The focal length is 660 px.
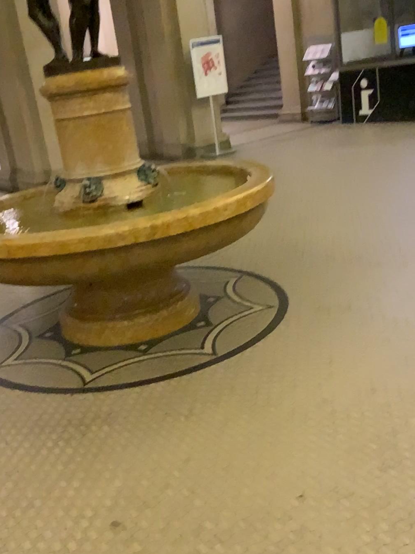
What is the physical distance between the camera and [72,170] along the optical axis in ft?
12.1

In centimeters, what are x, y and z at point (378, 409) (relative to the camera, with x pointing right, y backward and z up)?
(69, -271, -54)

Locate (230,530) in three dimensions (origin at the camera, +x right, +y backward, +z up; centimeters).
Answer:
(7, -213, -82)

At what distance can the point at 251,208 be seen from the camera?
11.3 feet

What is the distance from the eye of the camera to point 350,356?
3193mm

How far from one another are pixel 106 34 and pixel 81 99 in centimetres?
39

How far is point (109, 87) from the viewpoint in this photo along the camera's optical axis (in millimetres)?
3545

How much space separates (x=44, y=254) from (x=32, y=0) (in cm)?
150

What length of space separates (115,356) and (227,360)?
0.62m

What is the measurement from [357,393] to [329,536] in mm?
897

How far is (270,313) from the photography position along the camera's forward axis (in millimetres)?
3841

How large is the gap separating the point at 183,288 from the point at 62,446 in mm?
1704

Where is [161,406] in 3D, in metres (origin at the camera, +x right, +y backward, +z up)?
(-0.21, -2.98, -0.59)

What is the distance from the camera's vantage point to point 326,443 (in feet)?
8.29

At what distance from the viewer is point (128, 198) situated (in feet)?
12.1

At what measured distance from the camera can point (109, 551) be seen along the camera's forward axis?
210 centimetres

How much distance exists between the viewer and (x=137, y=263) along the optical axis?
315 centimetres

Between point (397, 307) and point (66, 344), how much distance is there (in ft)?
6.17
